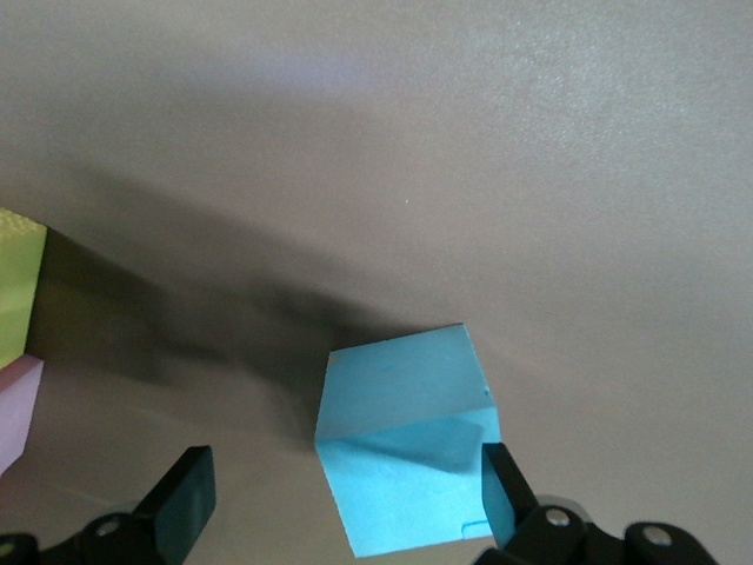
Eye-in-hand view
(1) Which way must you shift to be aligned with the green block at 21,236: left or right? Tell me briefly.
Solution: From what I can see, left.
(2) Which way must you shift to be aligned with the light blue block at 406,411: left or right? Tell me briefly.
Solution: From what I can see, right.
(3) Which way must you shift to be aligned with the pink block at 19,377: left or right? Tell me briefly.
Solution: From what I can see, left.
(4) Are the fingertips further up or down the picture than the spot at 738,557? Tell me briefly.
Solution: The fingertips are further up in the picture.
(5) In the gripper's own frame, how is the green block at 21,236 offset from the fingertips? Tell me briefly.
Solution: Go 12.1 cm left, 7.7 cm up and 1.2 cm forward.
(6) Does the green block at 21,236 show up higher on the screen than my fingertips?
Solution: Yes.
